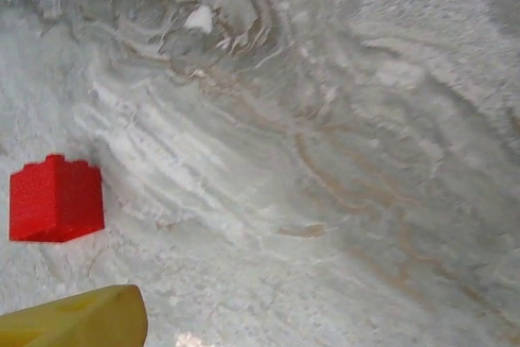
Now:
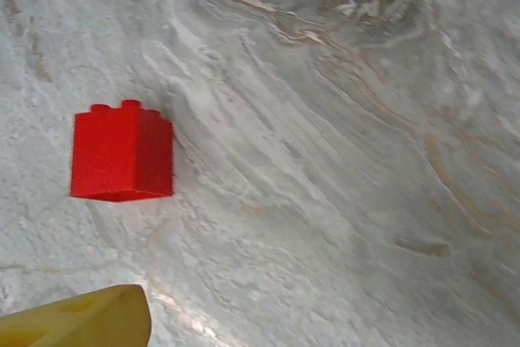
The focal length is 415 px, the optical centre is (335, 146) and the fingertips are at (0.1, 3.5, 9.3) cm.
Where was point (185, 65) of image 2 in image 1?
[106, 118]
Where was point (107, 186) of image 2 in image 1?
[37, 226]
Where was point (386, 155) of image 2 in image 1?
[264, 158]
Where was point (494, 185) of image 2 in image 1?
[354, 165]
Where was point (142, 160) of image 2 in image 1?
[66, 201]
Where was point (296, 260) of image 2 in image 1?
[202, 263]
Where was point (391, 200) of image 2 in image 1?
[272, 195]
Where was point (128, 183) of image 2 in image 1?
[52, 220]
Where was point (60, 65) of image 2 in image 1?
[14, 139]
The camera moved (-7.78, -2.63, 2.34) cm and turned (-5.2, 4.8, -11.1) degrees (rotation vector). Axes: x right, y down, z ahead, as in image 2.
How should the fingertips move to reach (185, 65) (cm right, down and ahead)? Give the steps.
Same point in image 1: (106, 118)
Lens distortion: small
With the camera's turn undone = (106, 118) rotated by (5.2, -4.8, 11.1) degrees = (69, 27)
Disparity in x = 69 - 185 = -116 px
Pixels from centre = 69 - 335 = -266 px
Depth = (focal length * move right - pixels from centre * move ahead) / disparity = (415 * (-7.78) - (-266) * 2.34) / (-116) = (-3228.7 - (-622.44)) / (-116) = -2606.26 / (-116) = 22.5 cm
Right of the camera = (x - centre x) * depth / focal length = (185 - 335) * 22.5 / 415 = -8.1 cm
Down from the camera = (y - centre y) * depth / focal length = (65 - 146) * 22.5 / 415 = -4.4 cm
Offset = (right, down, depth) - fingertips = (-8.1, -4.4, 22.5) - (0.1, 3.5, 9.3) = (-8.2, -7.9, 13.2) cm
Between the fingers? no
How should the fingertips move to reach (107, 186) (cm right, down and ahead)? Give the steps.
Same point in image 1: (37, 226)
Lens distortion: small
With the camera's turn undone = (37, 226) rotated by (5.2, -4.8, 11.1) degrees = (-24, 126)
Disparity in x = -24 - 107 = -131 px
Pixels from centre = -24 - 335 = -359 px
Depth = (focal length * move right - pixels from centre * move ahead) / disparity = (415 * (-7.78) - (-359) * 2.34) / (-131) = (-3228.7 - (-840.06)) / (-131) = -2388.64 / (-131) = 18.2 cm
Right of the camera = (x - centre x) * depth / focal length = (107 - 335) * 18.2 / 415 = -10.0 cm
Down from the camera = (y - centre y) * depth / focal length = (186 - 146) * 18.2 / 415 = 1.8 cm
Offset = (right, down, depth) - fingertips = (-10.0, 1.8, 18.2) - (0.1, 3.5, 9.3) = (-10.1, -1.7, 8.9) cm
Between the fingers? no
